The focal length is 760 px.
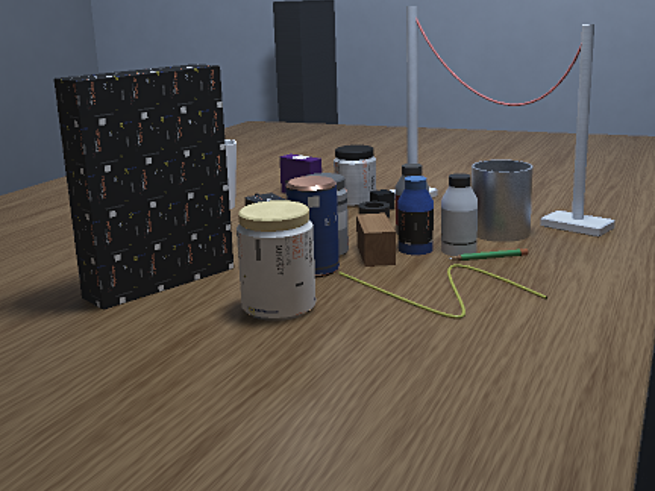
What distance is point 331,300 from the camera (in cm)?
91.5

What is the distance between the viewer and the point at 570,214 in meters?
1.18

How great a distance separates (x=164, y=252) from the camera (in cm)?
95.1

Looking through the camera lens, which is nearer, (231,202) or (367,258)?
(367,258)

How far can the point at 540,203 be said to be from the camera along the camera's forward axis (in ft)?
4.25

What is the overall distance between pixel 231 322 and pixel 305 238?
0.419ft

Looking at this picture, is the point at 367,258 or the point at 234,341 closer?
the point at 234,341

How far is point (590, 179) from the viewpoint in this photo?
1.45 meters

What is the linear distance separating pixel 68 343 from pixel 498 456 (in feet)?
1.54

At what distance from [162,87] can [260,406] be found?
419 millimetres

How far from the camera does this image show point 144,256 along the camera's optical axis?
0.93m

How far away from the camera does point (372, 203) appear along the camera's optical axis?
4.152ft

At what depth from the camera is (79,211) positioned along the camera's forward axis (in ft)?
2.93

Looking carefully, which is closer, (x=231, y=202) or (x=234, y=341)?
(x=234, y=341)

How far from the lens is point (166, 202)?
937mm

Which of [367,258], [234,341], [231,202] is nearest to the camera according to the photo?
[234,341]

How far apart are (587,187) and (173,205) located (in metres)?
0.80

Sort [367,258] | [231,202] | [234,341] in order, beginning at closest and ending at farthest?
[234,341], [367,258], [231,202]

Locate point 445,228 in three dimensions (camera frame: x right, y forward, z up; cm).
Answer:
(16.1, 105.2, 2.4)

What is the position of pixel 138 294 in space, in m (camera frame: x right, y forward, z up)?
(-0.233, 0.938, -0.060)

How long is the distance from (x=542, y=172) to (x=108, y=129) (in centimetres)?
94.1

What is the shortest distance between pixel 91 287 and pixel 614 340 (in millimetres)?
593

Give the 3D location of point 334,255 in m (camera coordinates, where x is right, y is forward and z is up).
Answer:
(0.008, 0.992, -0.012)
